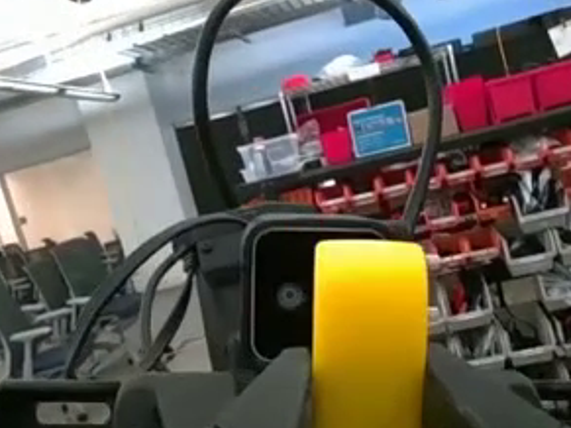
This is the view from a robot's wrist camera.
Quick one: depth of the spot at [350, 287]?

0.10 m

What's the depth of the spot at [108, 205] in this frame?

5.28 m

Estimate how far the spot at [246, 87] lies from the spot at [4, 319] in the physical scene.

2.38 m

Which is more close to camera, the spot at [564, 158] or the spot at [336, 258]?

the spot at [336, 258]

Between the spot at [246, 87] and the spot at [4, 319], which is nearer the lens?

the spot at [4, 319]

what is distance of the spot at [524, 34] to the camera

4.70 m

